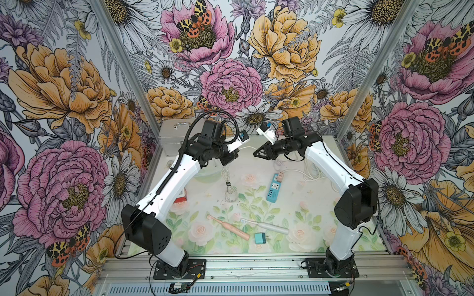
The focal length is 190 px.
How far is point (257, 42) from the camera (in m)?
0.846
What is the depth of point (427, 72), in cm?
67.7
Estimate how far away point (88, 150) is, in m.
0.691
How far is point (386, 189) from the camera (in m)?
0.876
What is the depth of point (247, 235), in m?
0.835
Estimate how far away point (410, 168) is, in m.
0.748
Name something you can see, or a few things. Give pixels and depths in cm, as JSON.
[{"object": "aluminium front rail", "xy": [233, 269], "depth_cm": 77.0}, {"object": "pink electric toothbrush", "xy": [241, 233], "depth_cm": 82.6}, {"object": "teal plug adapter", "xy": [260, 238], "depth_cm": 81.3}]
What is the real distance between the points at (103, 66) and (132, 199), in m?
0.621
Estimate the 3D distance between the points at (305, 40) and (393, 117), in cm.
52.1
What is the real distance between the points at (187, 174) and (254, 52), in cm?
67.4
